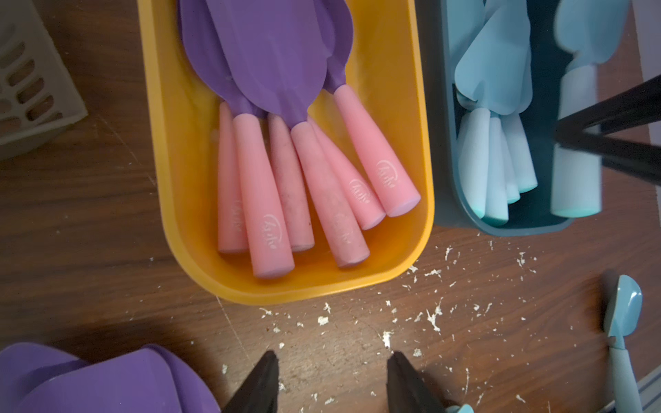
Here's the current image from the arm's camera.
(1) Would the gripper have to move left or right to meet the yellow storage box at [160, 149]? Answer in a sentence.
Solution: I'm going with left.
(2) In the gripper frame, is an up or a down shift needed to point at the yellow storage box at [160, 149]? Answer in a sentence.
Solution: The gripper should go up.
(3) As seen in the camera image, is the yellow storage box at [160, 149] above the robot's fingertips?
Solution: Yes.
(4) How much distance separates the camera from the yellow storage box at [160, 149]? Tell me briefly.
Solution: About 11.6 centimeters from the camera.
